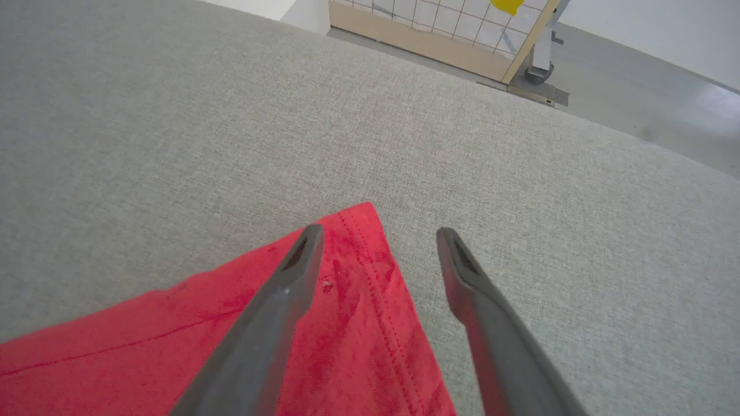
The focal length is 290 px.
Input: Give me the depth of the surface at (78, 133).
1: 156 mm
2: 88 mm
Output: 1
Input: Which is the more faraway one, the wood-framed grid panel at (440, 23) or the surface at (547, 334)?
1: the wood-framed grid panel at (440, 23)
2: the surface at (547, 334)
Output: 1
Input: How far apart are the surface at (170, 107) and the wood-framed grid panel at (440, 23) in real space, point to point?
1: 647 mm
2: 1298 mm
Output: 1
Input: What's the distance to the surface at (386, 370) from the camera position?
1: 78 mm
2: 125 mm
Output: 2
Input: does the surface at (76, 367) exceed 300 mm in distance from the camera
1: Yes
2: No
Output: 2
